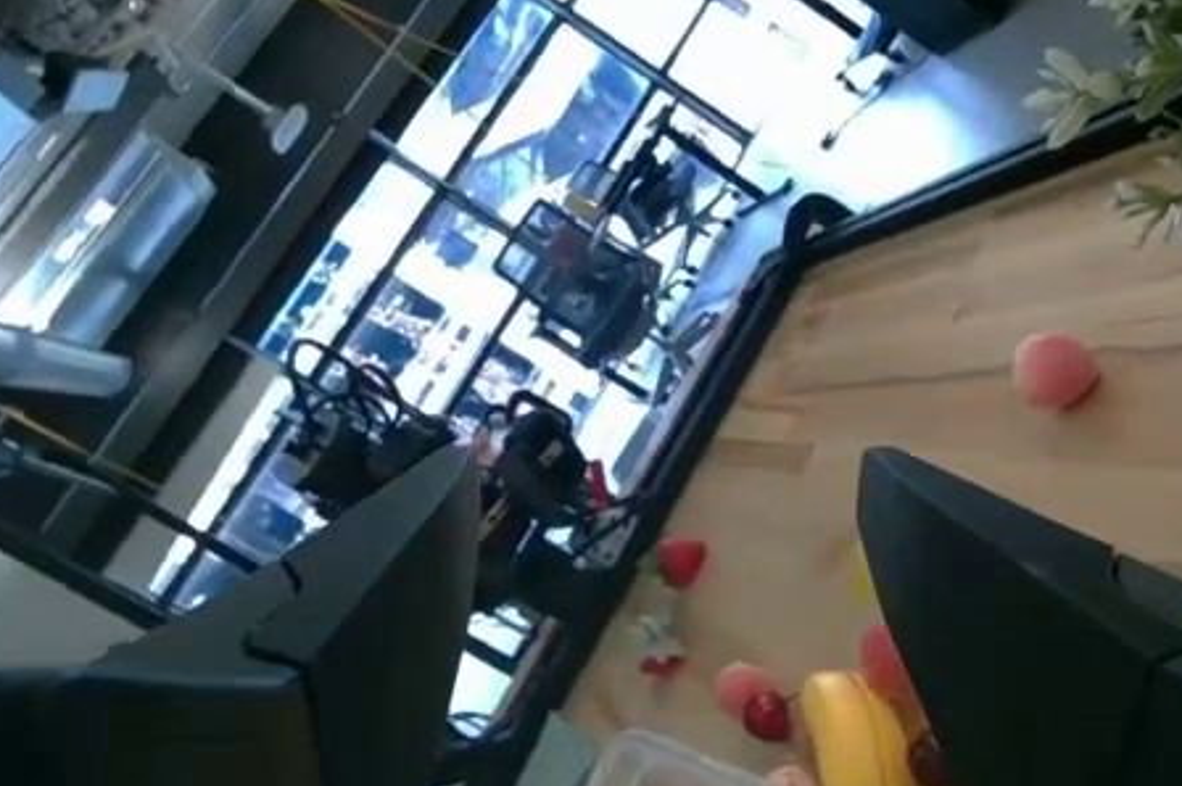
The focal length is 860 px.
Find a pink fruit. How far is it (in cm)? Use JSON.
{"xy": [1056, 375], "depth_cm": 36.3}
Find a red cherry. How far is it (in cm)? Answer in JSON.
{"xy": [763, 710], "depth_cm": 42.3}
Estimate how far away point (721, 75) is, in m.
4.190
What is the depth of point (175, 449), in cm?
379.7
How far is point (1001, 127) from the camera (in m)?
2.848
